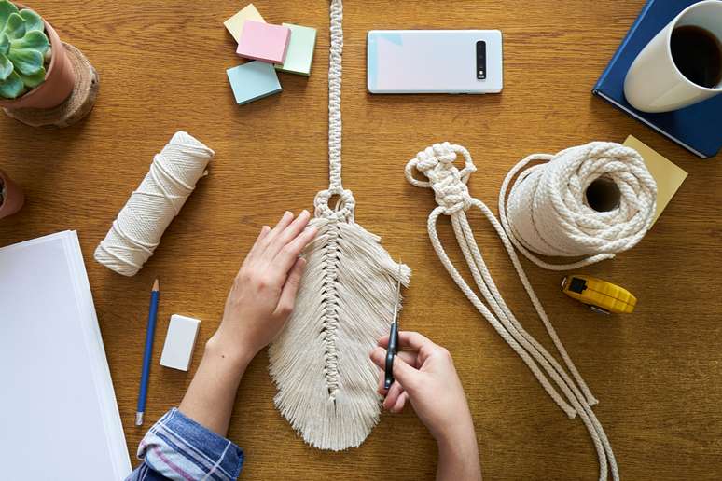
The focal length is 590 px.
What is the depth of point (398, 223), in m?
0.665
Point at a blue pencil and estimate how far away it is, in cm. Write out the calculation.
Location: (146, 353)
Endpoints: (139, 424), (156, 279)
Size in pixels = sqrt((156 - 139)**2 + (424 - 279)**2) = 146 px
Real size ~ 16.3 cm
Distance = focal length * real size / size in pixels = 590 * 16.3 / 146 = 65.9 cm
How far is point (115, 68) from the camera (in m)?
0.685
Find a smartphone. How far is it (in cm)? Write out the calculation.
Location: (434, 61)
Endpoints: (367, 61), (501, 61)
Size in pixels = 501 - 367 = 134 px
Real size ~ 15.2 cm
Distance = focal length * real size / size in pixels = 590 * 15.2 / 134 = 66.9 cm
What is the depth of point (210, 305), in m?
0.664
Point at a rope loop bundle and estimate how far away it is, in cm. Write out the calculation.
Location: (568, 209)
Endpoints: (501, 218), (656, 188)
Size in pixels = sqrt((656 - 501)**2 + (218 - 188)**2) = 158 px
Real size ~ 14.5 cm
Distance = focal length * real size / size in pixels = 590 * 14.5 / 158 = 54.1 cm
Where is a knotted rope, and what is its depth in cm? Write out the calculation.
Location: (495, 302)
Endpoints: (423, 151), (616, 478)
Size in pixels = sqrt((616 - 423)**2 + (478 - 151)**2) = 380 px
Real size ~ 42.1 cm
Distance = focal length * real size / size in pixels = 590 * 42.1 / 380 = 65.4 cm
